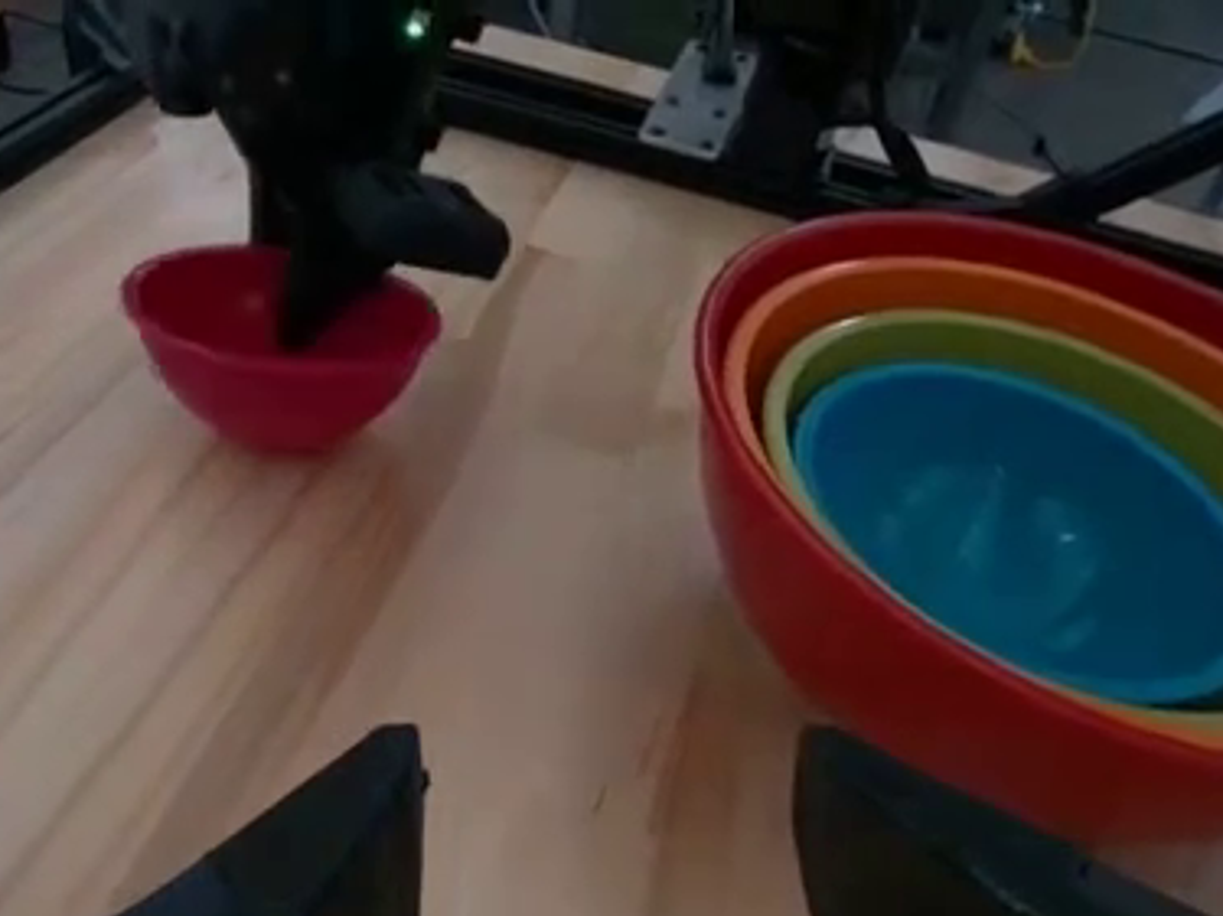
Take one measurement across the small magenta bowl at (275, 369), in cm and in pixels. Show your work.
Actual span ~ 10.2 cm
Edges: (127, 316), (409, 383)
Span in pixels = sqrt((409 - 127)**2 + (383 - 316)**2) = 290 px
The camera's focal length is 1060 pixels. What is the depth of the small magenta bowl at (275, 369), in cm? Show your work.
Distance from the camera = focal length * actual span / span in pixels = 1060 * 10.2 / 290 = 37.3 cm
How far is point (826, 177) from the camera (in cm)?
64.2
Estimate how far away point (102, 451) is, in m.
0.405
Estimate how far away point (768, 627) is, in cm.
31.2
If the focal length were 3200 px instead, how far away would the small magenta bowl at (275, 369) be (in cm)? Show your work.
Distance from the camera = focal length * actual span / span in pixels = 3200 * 10.2 / 290 = 112.6 cm
